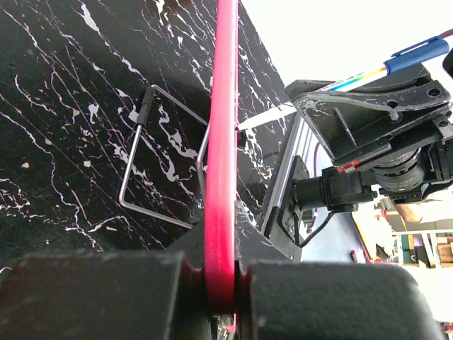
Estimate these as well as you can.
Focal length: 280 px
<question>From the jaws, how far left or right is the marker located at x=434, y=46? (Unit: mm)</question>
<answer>For the marker located at x=434, y=46: 151 millimetres right.</answer>
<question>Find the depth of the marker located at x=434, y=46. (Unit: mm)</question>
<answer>Looks like 198 millimetres.</answer>
